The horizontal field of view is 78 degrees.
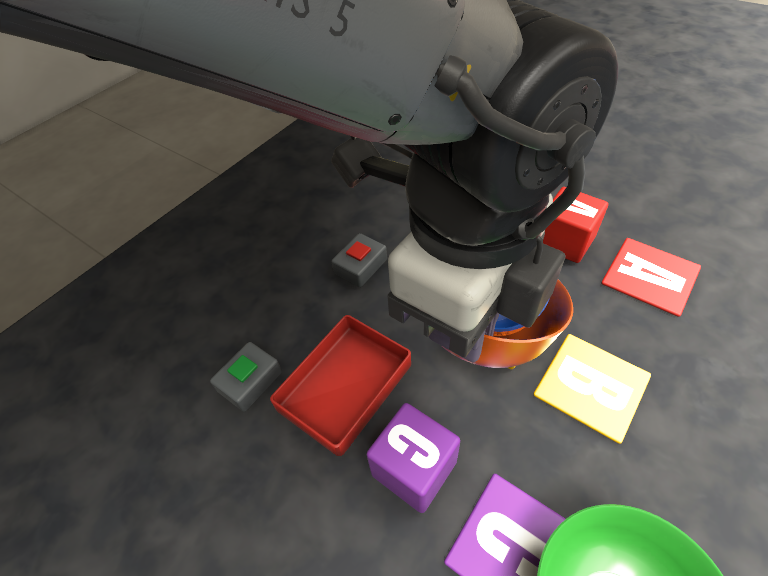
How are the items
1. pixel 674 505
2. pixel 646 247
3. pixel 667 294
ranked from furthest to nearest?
1. pixel 646 247
2. pixel 667 294
3. pixel 674 505

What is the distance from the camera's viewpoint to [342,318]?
58.9 cm

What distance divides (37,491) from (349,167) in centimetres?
50.4

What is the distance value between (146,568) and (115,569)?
0.100 ft

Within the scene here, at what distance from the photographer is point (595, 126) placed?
193 millimetres

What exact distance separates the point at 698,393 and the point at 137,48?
0.617 m

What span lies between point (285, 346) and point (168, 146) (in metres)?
2.086

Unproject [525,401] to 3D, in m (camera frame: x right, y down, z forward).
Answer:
(0.161, 0.129, 0.538)

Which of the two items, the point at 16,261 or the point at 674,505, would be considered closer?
the point at 674,505

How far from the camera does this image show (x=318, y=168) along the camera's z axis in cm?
82.9

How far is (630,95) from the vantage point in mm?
912

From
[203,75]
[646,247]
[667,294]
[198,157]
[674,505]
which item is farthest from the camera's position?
[198,157]

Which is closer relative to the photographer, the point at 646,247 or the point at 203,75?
the point at 203,75

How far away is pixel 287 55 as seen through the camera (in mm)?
109

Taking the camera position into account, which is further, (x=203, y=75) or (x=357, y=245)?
(x=357, y=245)

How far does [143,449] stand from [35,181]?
88.47 inches

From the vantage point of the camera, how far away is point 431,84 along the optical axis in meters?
0.140

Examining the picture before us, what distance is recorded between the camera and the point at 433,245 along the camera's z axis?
0.232 m

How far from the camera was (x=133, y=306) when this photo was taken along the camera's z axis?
2.165 feet

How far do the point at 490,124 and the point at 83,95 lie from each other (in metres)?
3.172

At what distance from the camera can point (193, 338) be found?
620 millimetres

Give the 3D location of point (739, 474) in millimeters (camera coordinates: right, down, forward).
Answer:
(357, 187, 476)

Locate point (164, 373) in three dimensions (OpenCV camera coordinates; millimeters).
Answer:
(-273, 106, 590)
